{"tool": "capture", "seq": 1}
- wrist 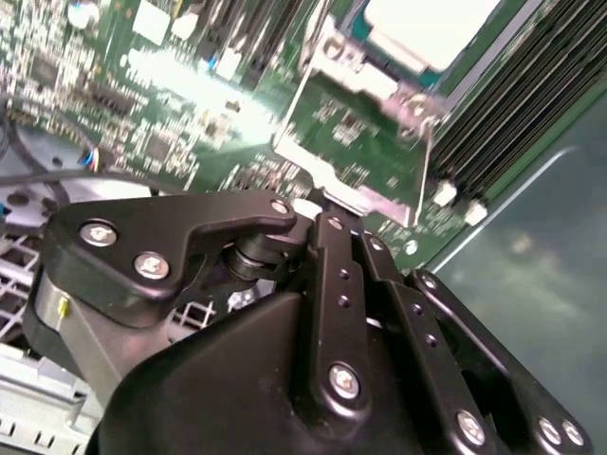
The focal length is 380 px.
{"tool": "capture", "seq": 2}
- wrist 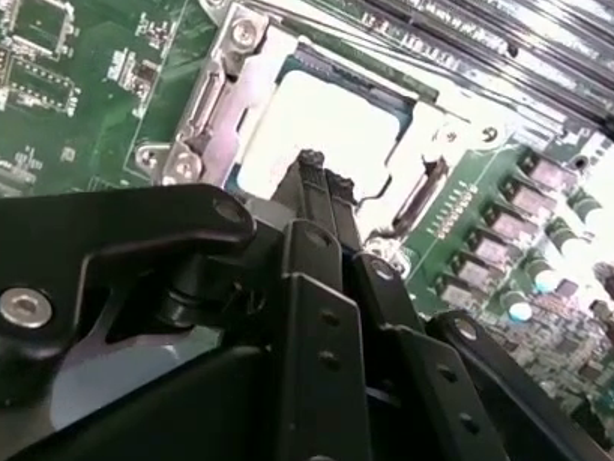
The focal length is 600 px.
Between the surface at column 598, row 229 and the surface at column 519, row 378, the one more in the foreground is the surface at column 519, row 378.
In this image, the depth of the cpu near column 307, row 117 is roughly 18.1 cm.
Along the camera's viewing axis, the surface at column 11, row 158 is 19.5 cm out.
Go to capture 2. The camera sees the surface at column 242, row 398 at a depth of 7.8 cm.
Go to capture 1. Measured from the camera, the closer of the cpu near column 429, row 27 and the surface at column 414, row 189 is the cpu near column 429, row 27.
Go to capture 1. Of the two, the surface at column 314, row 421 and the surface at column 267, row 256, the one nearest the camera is the surface at column 314, row 421.
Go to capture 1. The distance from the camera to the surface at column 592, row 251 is 14.2 cm.
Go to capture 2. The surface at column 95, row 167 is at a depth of 19.7 cm.
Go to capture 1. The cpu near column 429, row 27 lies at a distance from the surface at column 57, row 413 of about 24.1 cm.
